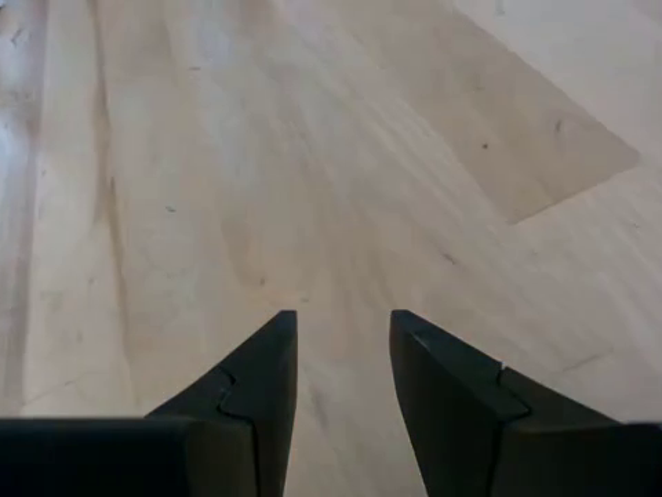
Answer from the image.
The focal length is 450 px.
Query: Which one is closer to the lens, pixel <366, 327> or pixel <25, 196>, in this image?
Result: Of pixel <25, 196> and pixel <366, 327>, the one nearer the lens is pixel <366, 327>.
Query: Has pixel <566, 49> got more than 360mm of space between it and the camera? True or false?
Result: False
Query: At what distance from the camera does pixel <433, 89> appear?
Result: The distance between the lens and pixel <433, 89> is 193mm.
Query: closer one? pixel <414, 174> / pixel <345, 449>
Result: Of pixel <414, 174> and pixel <345, 449>, nearest the camera position is pixel <345, 449>.
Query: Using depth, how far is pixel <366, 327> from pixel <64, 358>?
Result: From pixel <366, 327> to pixel <64, 358> it is 119mm.
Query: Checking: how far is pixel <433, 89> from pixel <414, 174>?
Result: The actual distance between pixel <433, 89> and pixel <414, 174> is close to 47mm.
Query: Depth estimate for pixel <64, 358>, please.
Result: Pixel <64, 358> is at a depth of 166mm.
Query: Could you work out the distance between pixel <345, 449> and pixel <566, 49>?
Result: Between pixel <345, 449> and pixel <566, 49>, the distance is 175mm.
